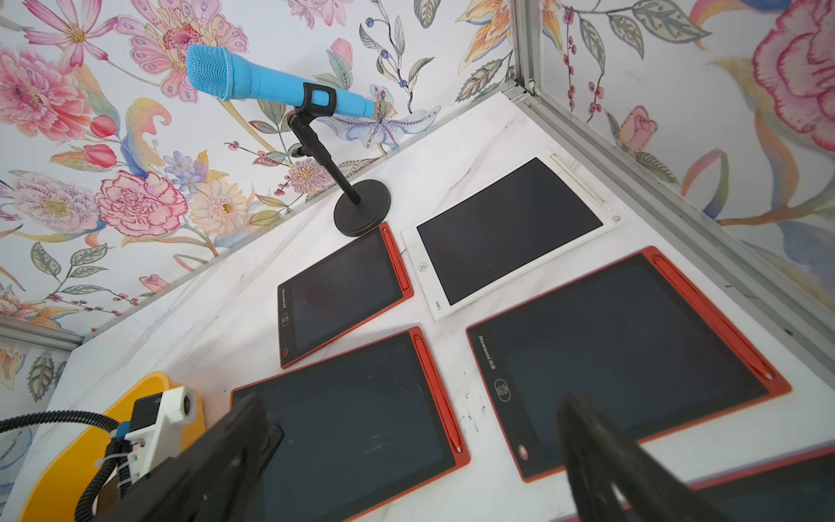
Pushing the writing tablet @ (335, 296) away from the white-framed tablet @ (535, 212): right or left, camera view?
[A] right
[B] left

B

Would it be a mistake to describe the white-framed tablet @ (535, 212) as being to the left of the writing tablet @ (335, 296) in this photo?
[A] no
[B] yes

B

